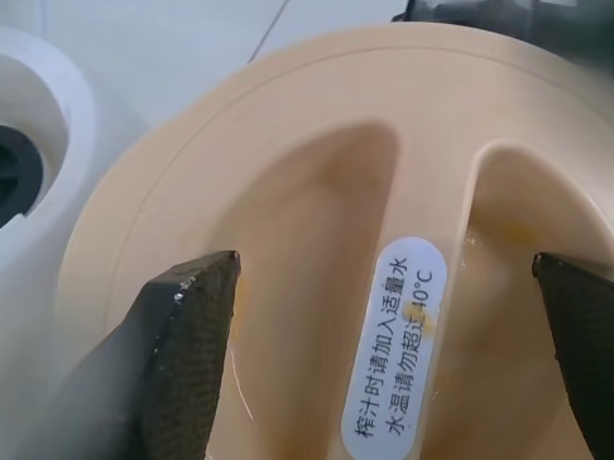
The camera depth at the point at (279,104) is 114 millimetres.
The camera depth at the point at (465,77) is 110 millimetres.
The point at (183,157) appears at a camera distance of 113 millimetres.
For the point at (291,383) versus the point at (441,324), the deeper object is the point at (291,383).
From the lens, the point at (121,176) is about 113 millimetres away.
From where the picture was taken, the point at (244,391) is about 115 millimetres away.
Going straight from the point at (279,104) to the point at (121,176) covers 38 millimetres.
